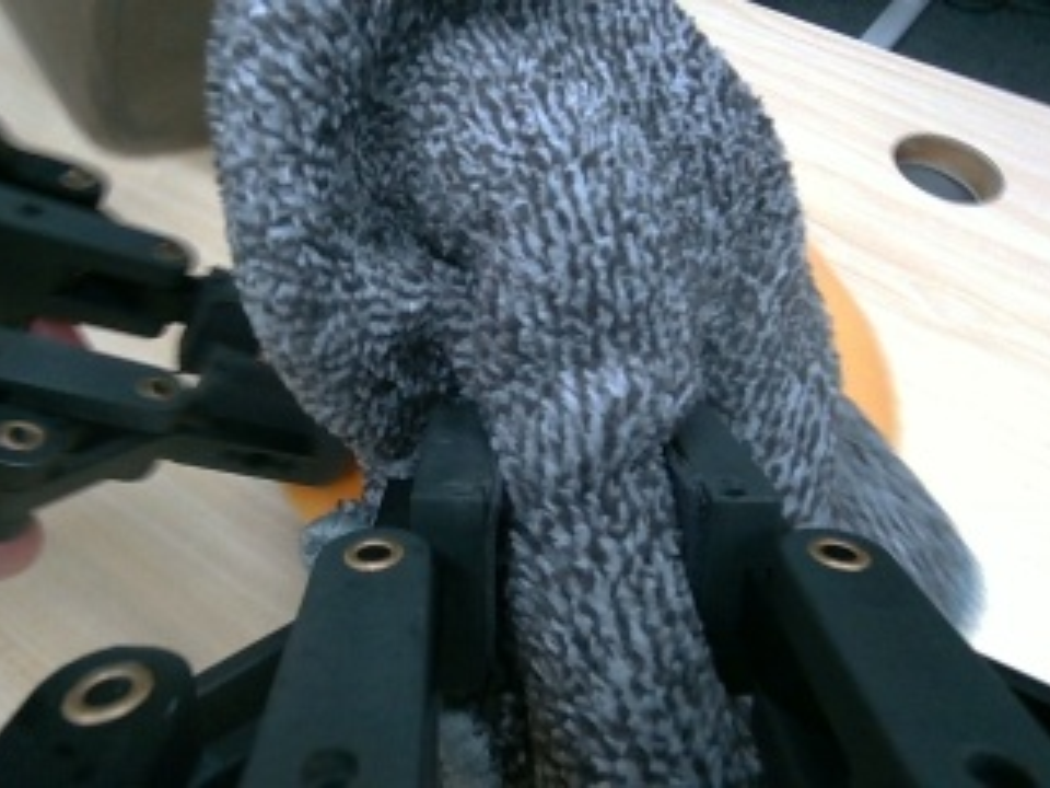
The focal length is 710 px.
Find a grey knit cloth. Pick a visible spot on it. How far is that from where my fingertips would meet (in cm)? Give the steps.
Where the fingertips would meet: at (556, 448), depth ≈ 11.2 cm
Grey knit cloth: at (513, 218), depth ≈ 7.8 cm
Ahead = object depth - fingertip depth = 7.8 - 11.2 = -3.4 cm
Right of the fingertips ≈ -0.7 cm
Down from the fingertips ≈ -2.8 cm
Distance = √(ahead² + right² + down²) = √((-3.4)² + (-0.7)² + (-2.8)²) = 4.5 cm
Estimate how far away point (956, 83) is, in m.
0.365
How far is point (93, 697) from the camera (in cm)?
5.7
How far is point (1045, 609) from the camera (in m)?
0.209
